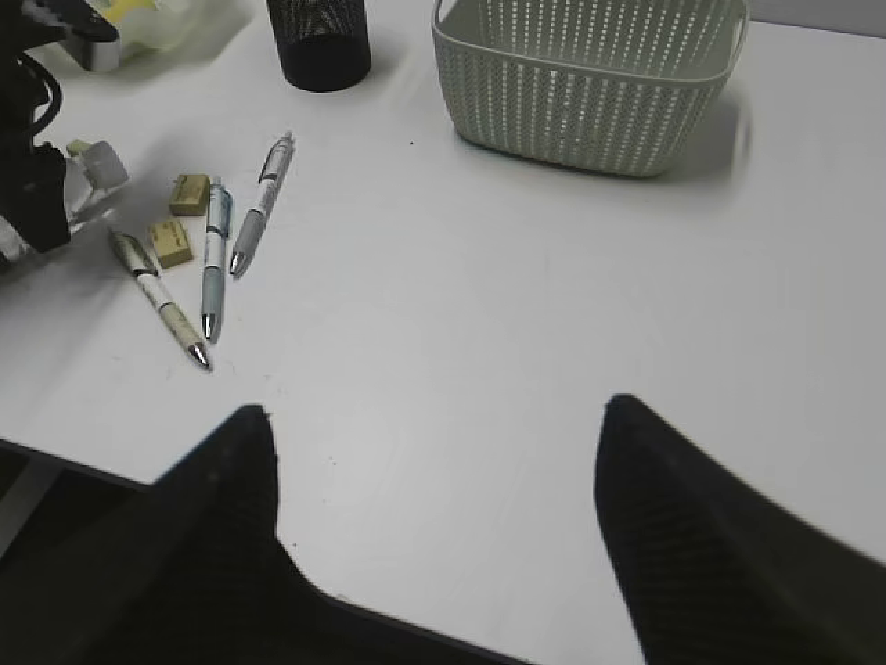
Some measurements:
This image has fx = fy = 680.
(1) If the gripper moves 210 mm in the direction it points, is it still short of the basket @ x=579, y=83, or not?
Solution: Yep.
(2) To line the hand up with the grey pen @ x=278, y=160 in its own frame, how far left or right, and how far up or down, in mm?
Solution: The alignment correction needed for the grey pen @ x=278, y=160 in the gripper's frame is 113 mm to the left and 38 mm down.
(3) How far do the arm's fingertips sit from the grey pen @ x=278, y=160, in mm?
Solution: Around 431 mm, I'd say.
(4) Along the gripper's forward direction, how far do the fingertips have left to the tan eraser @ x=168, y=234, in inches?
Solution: About 13 in along the axis.
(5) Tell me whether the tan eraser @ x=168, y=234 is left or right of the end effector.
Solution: Left, I think.
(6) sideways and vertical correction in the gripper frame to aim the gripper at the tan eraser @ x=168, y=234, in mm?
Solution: Move the gripper 175 mm to the left and 72 mm down.
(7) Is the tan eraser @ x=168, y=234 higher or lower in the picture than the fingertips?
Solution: The tan eraser @ x=168, y=234 is higher in the picture.
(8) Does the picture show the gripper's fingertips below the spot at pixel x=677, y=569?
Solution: Nope.
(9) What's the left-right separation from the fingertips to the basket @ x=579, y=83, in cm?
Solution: Should be 10 cm to the right.
